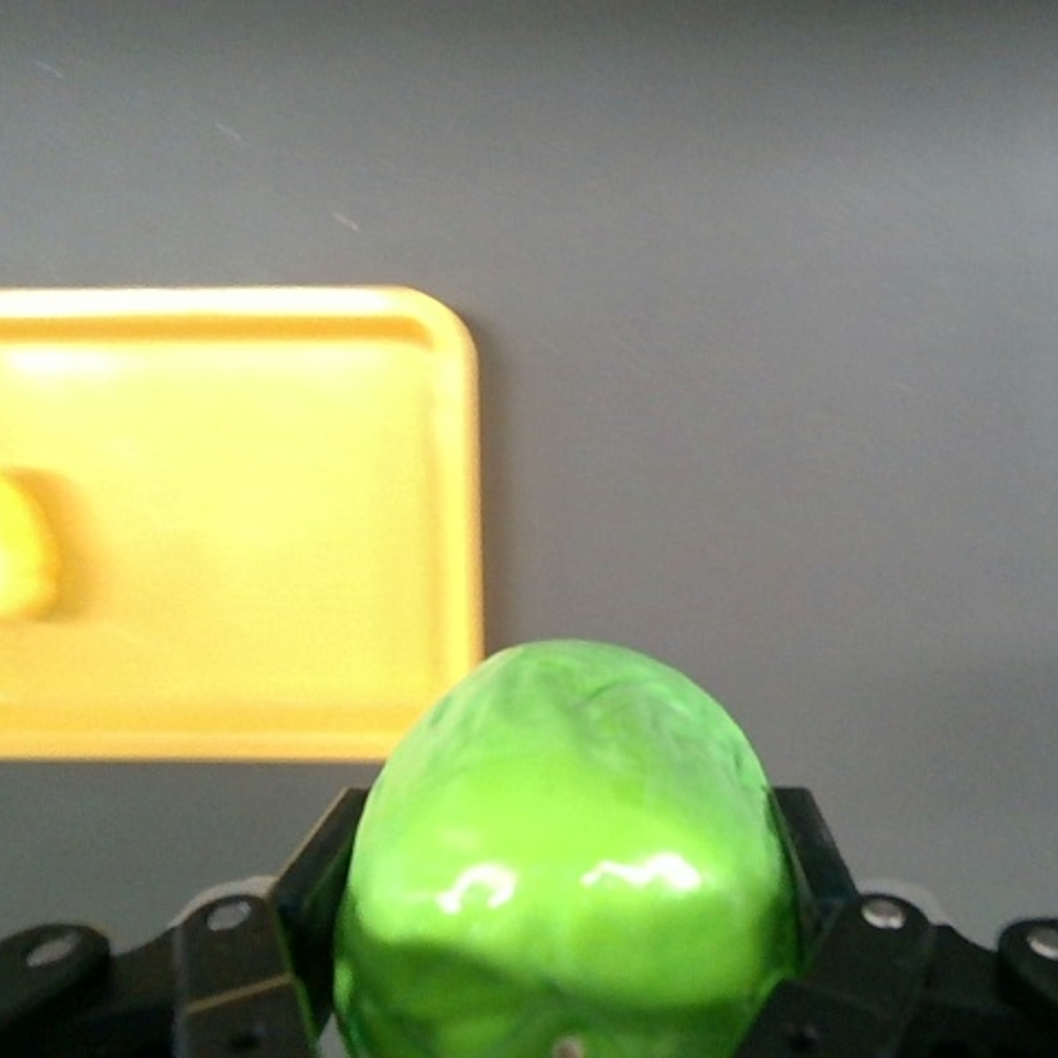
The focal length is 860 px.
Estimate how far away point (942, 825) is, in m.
0.524
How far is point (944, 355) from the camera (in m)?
0.491
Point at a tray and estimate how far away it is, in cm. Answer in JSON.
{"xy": [245, 461], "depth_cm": 50.0}
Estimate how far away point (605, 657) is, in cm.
16.1
